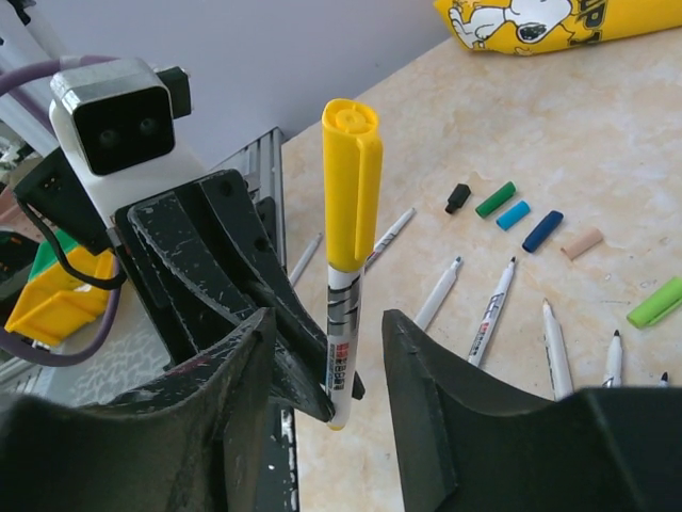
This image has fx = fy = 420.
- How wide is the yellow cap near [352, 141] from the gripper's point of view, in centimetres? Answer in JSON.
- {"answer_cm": 1.2}
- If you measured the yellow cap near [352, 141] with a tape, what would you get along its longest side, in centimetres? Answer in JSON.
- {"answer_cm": 4.1}
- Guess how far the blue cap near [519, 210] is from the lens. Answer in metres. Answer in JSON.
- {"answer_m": 0.383}
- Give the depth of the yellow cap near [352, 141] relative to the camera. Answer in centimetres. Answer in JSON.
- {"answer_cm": 8.3}
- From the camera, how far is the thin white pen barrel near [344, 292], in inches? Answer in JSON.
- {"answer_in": 4.5}
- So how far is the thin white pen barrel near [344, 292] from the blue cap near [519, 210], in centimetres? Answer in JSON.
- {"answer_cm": 31.9}
